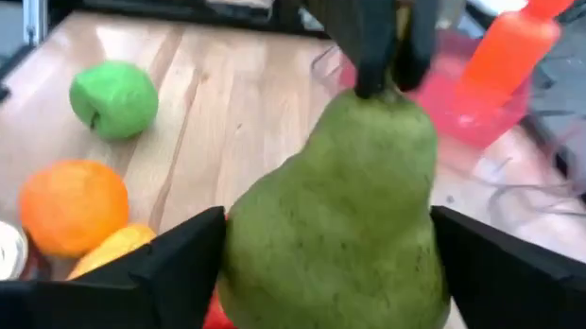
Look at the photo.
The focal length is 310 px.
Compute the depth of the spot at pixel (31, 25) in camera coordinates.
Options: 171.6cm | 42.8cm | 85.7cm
42.8cm
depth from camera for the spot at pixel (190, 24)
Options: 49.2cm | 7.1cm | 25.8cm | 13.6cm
49.2cm
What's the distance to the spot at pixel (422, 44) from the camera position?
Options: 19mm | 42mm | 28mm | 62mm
62mm
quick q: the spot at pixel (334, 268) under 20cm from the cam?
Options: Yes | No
Yes
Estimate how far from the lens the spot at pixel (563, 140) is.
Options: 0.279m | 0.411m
0.411m
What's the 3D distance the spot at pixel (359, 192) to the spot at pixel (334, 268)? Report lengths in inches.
0.9in
